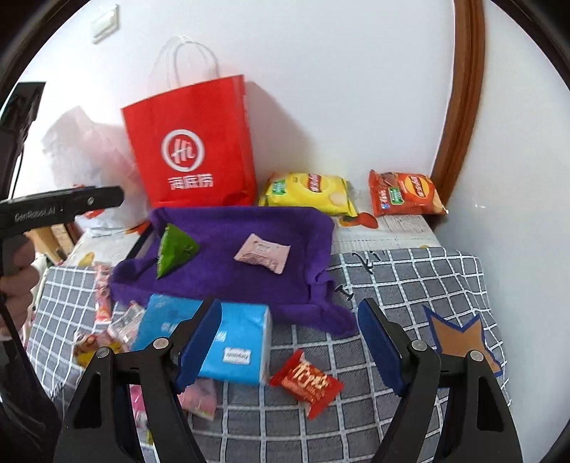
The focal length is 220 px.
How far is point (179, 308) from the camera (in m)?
0.219
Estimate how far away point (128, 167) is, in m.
0.370
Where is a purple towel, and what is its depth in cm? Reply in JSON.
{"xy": [298, 296], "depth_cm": 28.9}
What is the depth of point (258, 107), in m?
0.382
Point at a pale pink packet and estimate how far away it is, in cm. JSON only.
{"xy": [258, 251], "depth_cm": 33.6}
